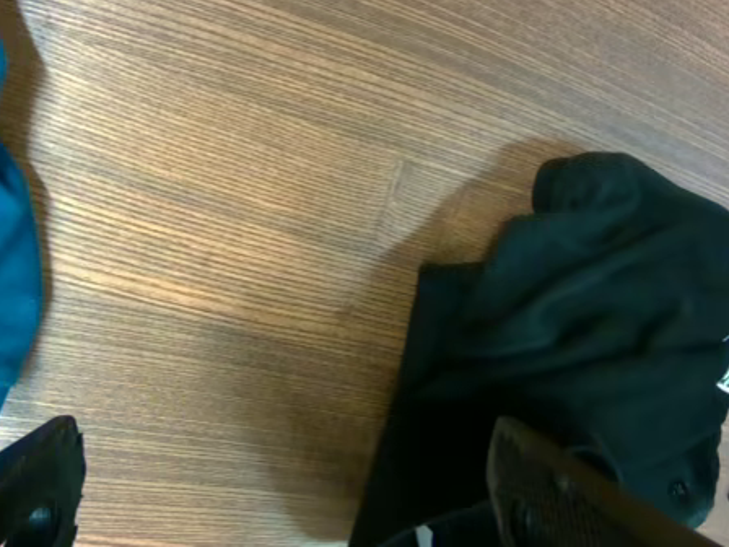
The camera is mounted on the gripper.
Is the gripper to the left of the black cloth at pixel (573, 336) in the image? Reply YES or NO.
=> YES
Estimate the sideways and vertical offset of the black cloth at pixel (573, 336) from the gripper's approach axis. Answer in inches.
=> Right 5.1 inches and down 2.6 inches
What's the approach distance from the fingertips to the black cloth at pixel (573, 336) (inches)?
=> Approximately 5.0 inches
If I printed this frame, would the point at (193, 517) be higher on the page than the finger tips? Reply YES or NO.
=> NO
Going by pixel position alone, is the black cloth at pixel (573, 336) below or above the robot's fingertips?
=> Above
